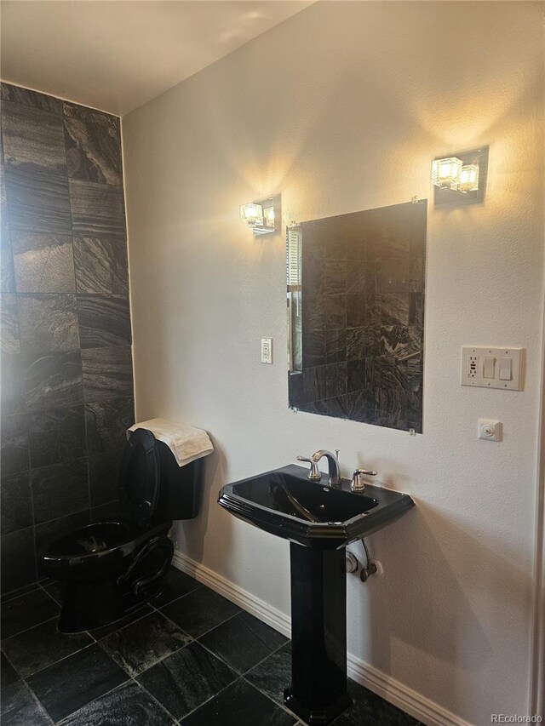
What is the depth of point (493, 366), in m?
1.45
